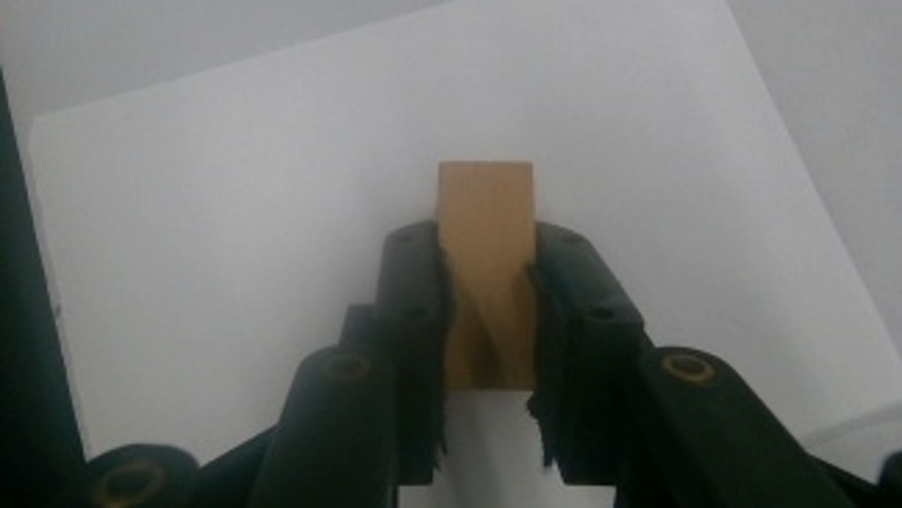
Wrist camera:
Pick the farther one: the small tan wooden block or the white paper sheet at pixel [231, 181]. The white paper sheet
